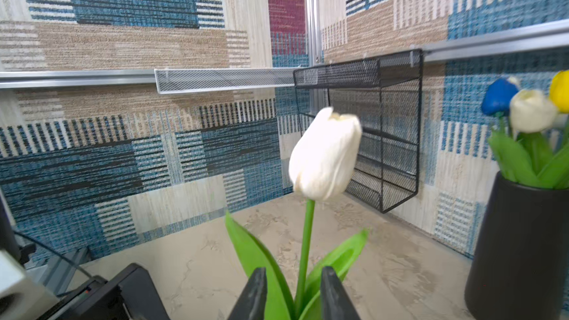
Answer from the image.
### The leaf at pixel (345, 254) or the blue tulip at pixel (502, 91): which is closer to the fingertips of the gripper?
The leaf

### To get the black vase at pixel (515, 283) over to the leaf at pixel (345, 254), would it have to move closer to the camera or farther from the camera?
Closer

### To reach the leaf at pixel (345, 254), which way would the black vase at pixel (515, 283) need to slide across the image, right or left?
Left

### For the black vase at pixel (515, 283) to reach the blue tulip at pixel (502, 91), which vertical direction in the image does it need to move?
Up

